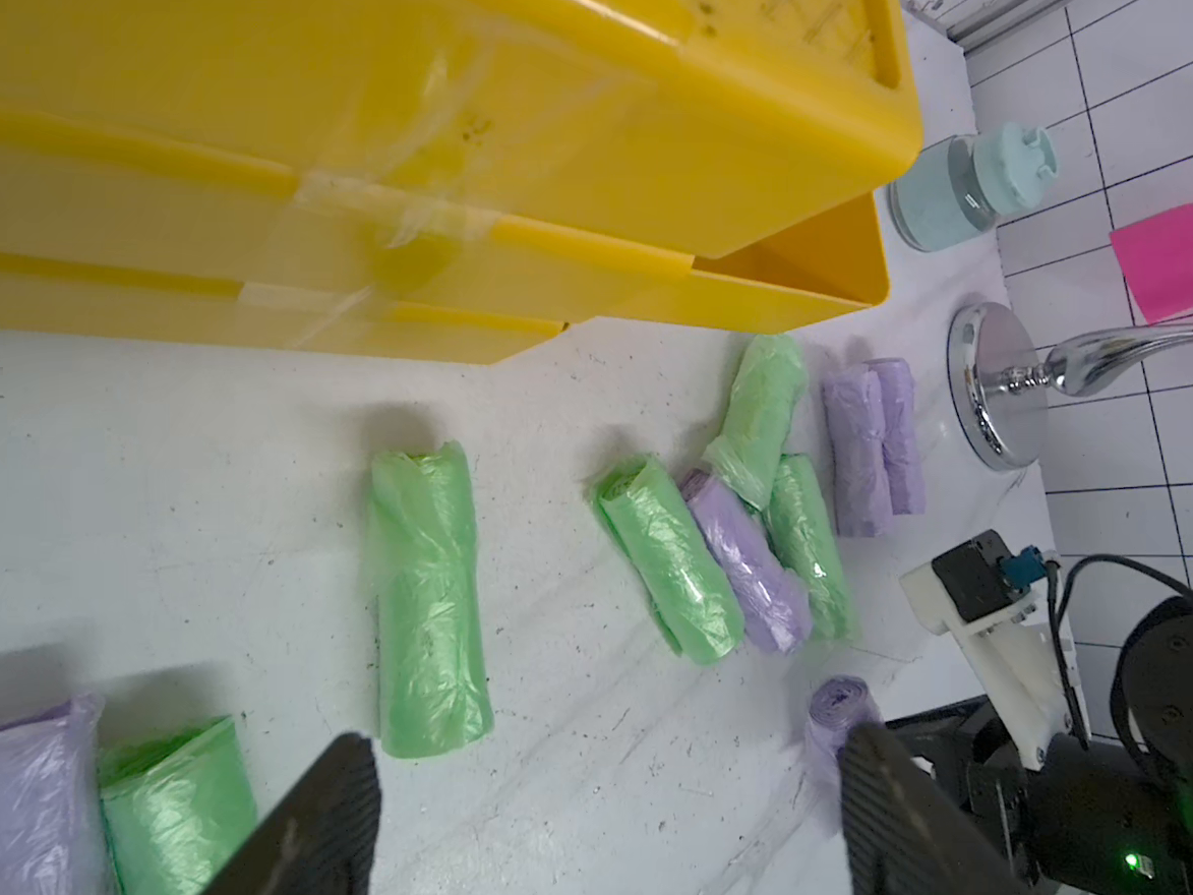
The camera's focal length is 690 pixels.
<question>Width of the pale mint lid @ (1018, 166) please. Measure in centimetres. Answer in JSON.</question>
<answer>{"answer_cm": 6.5}</answer>
